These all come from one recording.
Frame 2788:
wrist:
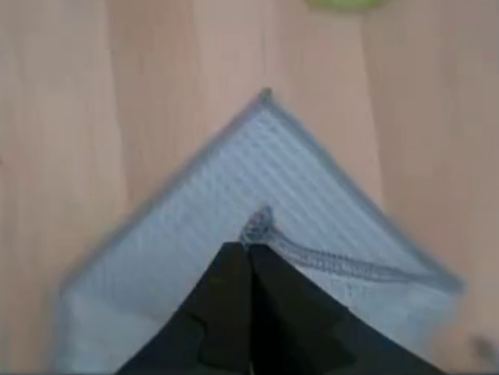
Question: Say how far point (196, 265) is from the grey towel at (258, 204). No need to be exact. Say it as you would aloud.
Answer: Two inches.

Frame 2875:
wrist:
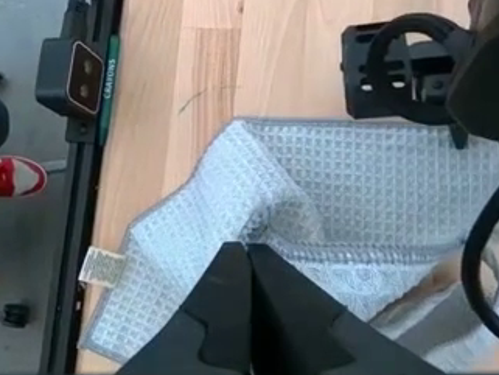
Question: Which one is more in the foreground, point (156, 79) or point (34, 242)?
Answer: Point (156, 79).

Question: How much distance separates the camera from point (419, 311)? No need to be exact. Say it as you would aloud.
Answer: Thirteen inches.

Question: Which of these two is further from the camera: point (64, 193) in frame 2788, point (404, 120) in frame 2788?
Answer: Point (404, 120) in frame 2788.

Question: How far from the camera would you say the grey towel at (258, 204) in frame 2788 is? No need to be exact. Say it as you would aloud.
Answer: Eleven inches.

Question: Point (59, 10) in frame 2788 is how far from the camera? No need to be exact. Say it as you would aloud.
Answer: Ten inches.

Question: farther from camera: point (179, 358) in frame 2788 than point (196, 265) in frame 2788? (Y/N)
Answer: N.

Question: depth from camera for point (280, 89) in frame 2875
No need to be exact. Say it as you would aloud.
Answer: Fourteen inches.

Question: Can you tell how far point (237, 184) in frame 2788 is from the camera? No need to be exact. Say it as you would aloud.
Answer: Eleven inches.

